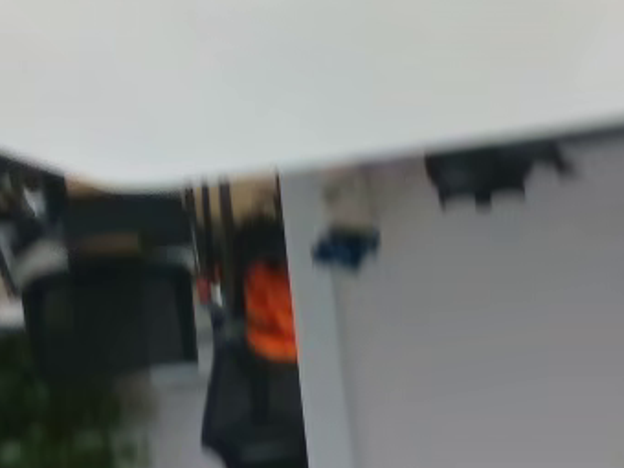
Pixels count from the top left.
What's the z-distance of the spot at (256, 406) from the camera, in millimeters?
approx. 2612 mm
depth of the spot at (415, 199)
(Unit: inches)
approx. 49.6 in
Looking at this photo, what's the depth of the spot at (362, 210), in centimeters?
approx. 125.4 cm
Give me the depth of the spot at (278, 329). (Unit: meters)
approx. 2.518 m
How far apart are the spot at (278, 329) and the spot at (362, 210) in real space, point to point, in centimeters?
approx. 129.4 cm
